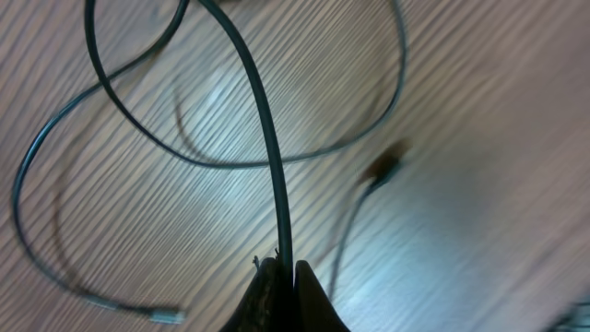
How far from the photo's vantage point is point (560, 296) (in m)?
0.258

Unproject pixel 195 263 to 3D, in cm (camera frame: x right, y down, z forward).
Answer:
(-8.4, 8.6, 25.8)

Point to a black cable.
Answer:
(263, 110)

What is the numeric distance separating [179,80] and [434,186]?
22.4 centimetres

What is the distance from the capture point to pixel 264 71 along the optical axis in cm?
23.5

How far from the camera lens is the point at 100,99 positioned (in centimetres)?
23.9

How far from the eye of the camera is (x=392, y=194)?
24.7 centimetres

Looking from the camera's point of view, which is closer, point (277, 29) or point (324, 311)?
point (324, 311)

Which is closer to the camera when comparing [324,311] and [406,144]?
[324,311]

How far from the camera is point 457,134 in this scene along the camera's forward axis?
240 mm

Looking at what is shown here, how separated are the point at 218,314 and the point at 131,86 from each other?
0.681 ft

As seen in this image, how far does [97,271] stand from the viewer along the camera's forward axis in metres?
0.261

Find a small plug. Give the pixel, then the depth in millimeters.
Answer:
(387, 166), 244 millimeters

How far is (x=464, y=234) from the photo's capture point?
0.824ft

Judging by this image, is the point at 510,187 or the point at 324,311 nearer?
the point at 324,311

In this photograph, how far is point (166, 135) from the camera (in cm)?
24.3

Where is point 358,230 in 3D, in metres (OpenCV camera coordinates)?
(0.055, 0.055, 0.252)

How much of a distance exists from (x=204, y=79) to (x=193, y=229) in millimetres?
124

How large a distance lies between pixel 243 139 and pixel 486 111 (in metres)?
0.195
